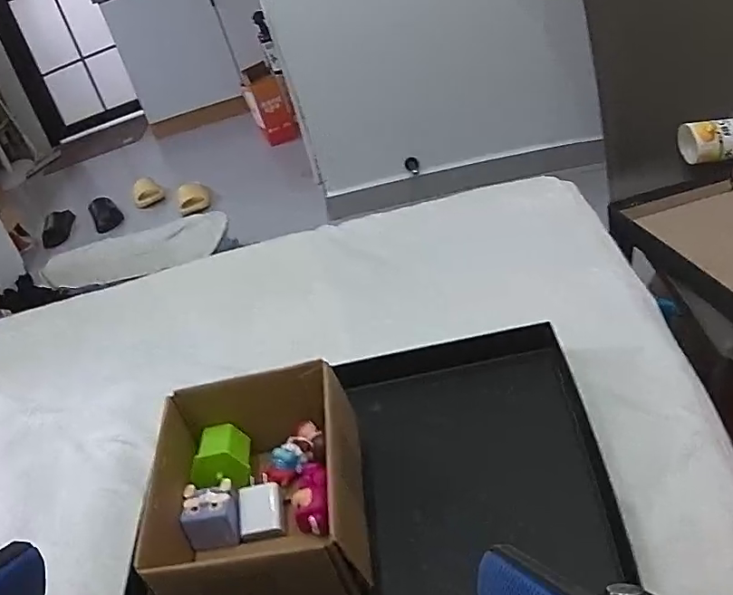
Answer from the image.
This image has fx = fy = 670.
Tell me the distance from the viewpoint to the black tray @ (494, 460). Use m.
0.55 m

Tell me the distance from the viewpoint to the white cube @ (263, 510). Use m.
0.52 m

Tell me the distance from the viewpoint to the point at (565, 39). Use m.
1.68 m

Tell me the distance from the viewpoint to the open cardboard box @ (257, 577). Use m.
0.41 m

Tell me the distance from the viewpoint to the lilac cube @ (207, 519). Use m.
0.50 m

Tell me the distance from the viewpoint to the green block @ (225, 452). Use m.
0.54 m

